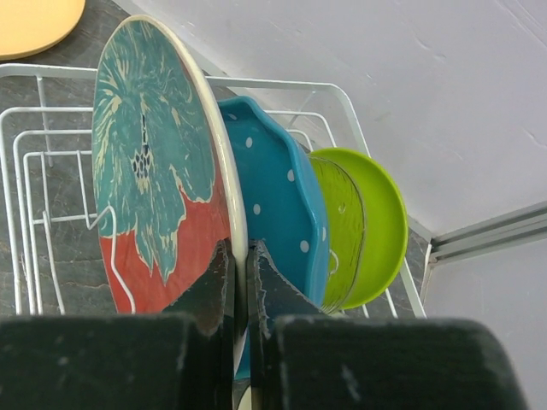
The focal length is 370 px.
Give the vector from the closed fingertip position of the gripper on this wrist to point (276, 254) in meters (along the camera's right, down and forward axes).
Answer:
(0.014, 0.012, 0.070)

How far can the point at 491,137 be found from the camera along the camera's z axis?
413 millimetres

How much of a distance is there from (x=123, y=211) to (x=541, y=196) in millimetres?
455

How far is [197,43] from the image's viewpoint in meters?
0.46

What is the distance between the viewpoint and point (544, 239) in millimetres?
440

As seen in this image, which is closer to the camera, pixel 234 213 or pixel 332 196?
pixel 234 213

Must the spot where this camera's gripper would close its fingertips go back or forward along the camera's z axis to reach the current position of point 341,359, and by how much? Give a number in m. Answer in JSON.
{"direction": "back", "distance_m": 0.117}

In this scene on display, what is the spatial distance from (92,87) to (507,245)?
0.52m

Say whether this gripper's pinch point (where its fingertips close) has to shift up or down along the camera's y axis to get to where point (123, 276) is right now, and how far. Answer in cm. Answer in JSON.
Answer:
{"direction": "down", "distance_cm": 3.5}

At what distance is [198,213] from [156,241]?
6.2cm

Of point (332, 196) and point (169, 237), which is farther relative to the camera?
point (332, 196)

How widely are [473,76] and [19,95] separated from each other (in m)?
0.44

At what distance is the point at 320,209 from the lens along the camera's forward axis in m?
0.21

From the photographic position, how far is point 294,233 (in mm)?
210

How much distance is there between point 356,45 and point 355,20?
2.7 cm

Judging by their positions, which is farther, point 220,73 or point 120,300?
point 220,73

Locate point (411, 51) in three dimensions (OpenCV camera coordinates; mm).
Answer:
(136, -153, 376)

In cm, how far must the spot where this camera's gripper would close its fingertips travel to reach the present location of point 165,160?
8.4

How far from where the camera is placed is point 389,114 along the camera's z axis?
440 mm

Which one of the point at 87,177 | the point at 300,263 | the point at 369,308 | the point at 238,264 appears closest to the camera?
the point at 238,264

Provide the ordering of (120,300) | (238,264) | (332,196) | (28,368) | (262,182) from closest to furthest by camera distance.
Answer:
(28,368), (238,264), (262,182), (120,300), (332,196)

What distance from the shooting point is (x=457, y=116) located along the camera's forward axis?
410 mm

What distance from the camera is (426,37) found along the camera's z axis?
361 millimetres

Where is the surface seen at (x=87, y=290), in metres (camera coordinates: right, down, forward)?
(-0.160, 0.074, 0.305)

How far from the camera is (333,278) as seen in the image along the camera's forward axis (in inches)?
11.68

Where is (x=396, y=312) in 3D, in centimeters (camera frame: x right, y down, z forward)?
(14.2, 12.5, 43.9)

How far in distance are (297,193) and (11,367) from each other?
18.1 centimetres
